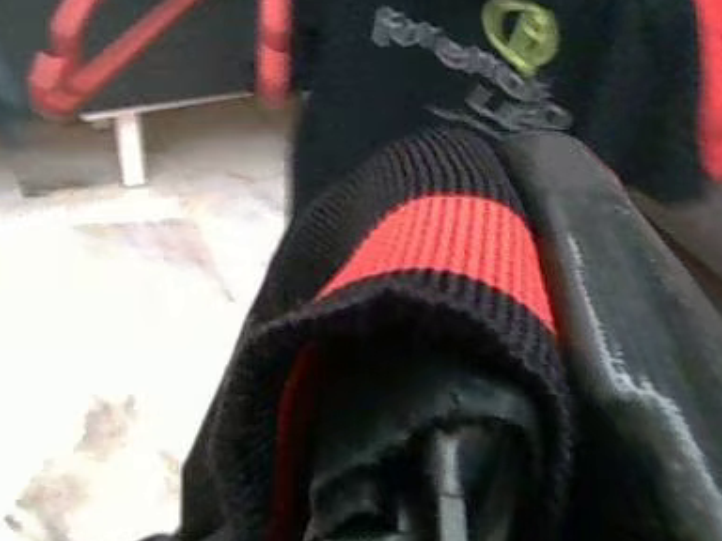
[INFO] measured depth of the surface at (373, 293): 8.0 centimetres.
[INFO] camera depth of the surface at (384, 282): 8.0 centimetres.
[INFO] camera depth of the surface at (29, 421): 106.9 centimetres.
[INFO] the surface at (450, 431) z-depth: 7.6 centimetres.
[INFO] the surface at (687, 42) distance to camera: 64.7 centimetres.
